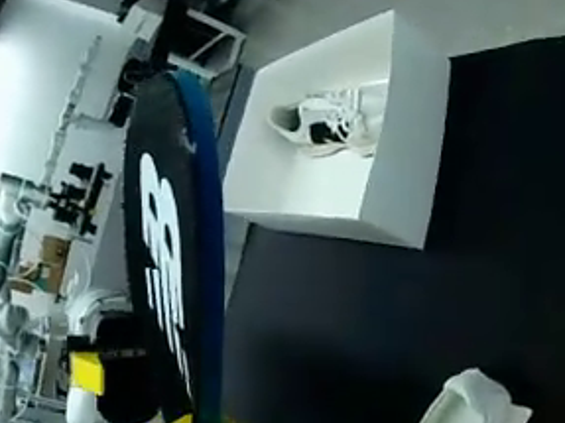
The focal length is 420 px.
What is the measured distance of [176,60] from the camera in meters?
3.382

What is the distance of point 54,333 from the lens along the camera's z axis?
12.603ft

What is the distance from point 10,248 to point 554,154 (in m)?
1.634

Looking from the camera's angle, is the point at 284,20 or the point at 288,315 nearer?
the point at 288,315

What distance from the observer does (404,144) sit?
51.2 centimetres

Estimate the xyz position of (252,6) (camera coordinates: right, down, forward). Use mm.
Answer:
(-208, -2006, 3693)

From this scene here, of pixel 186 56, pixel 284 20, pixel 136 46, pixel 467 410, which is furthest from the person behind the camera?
pixel 186 56

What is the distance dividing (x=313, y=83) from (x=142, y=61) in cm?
303.9

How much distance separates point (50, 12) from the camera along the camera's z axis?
395.6 cm

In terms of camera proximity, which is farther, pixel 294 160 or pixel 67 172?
pixel 67 172

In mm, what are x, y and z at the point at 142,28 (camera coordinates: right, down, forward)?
(-1158, -1668, 3282)

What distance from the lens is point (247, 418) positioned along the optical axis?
2.387 ft

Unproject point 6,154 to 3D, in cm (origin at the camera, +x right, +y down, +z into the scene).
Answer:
(-297.8, -73.0, 380.5)

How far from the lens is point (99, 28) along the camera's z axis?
4268 millimetres

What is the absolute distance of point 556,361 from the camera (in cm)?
34.9

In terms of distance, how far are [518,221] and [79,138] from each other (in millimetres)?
4148

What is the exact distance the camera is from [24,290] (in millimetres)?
3724

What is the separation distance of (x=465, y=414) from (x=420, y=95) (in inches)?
15.72

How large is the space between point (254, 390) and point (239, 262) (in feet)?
0.992

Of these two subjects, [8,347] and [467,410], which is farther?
[8,347]

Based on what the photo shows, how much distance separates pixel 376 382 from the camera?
1.746ft

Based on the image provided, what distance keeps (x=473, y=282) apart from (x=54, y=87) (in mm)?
4777

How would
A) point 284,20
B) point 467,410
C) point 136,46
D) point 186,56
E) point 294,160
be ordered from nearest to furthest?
1. point 467,410
2. point 294,160
3. point 284,20
4. point 136,46
5. point 186,56
